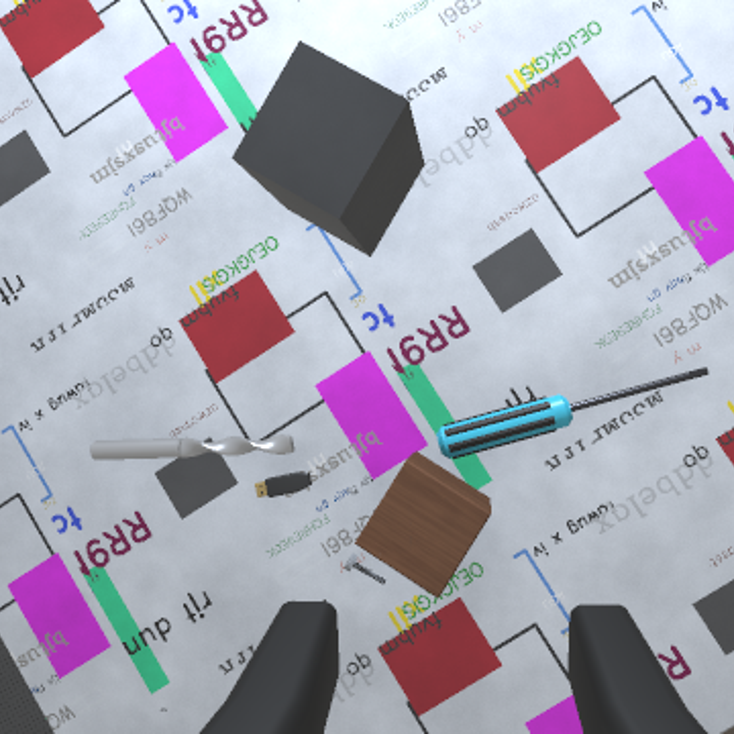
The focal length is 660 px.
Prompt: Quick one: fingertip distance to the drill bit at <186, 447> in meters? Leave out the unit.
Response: 0.296

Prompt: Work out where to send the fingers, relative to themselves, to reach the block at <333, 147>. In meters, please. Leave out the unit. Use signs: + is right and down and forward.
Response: -0.053, -0.105, +0.205

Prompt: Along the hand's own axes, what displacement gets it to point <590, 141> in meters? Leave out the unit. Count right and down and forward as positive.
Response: +0.076, -0.118, +0.288

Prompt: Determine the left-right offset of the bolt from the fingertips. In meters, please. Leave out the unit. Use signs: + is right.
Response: -0.053

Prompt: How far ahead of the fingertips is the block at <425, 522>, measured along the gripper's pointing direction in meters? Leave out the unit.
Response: 0.198

